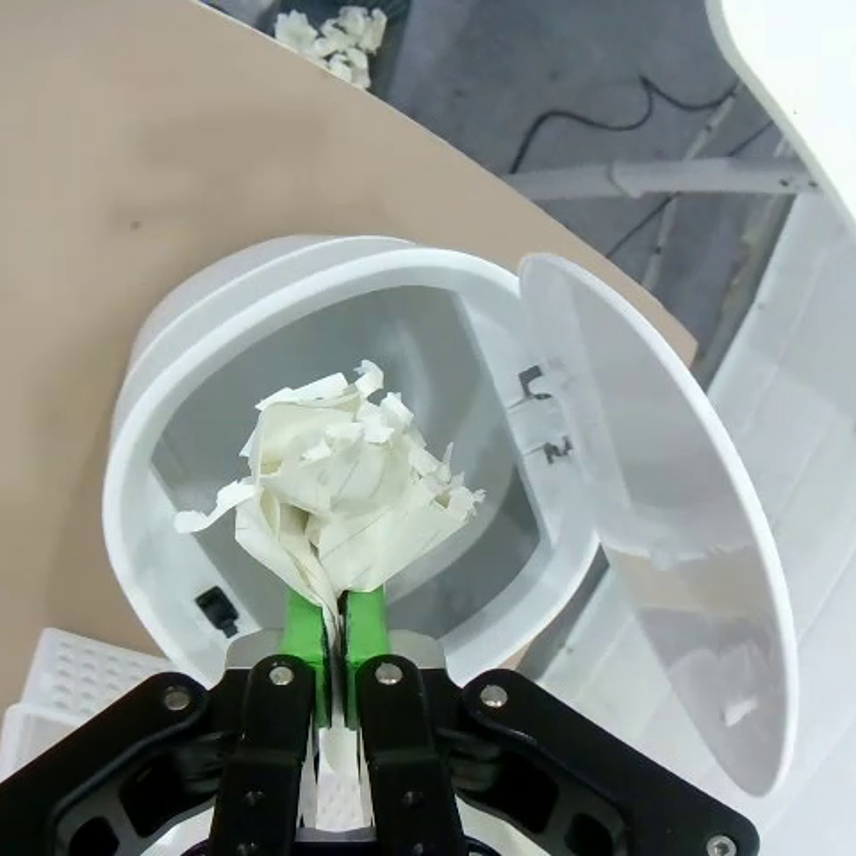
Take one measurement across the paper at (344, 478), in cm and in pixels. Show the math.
Physical size ≈ 4.1 cm
Edge pixels: (256, 557), (412, 419)
Apparent size = √((412 - 256)² + (557 - 419)²) = 208 px
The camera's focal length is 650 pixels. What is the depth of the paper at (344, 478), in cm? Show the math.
Depth = focal length · physical size / apparent size = 650 · 4.1 / 208 = 12.8 cm
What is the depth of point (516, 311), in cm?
15.8
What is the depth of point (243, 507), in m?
0.13
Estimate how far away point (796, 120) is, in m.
0.34
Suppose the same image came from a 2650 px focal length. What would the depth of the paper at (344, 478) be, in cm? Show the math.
Depth = focal length · physical size / apparent size = 2650 · 4.1 / 208 = 52.2 cm
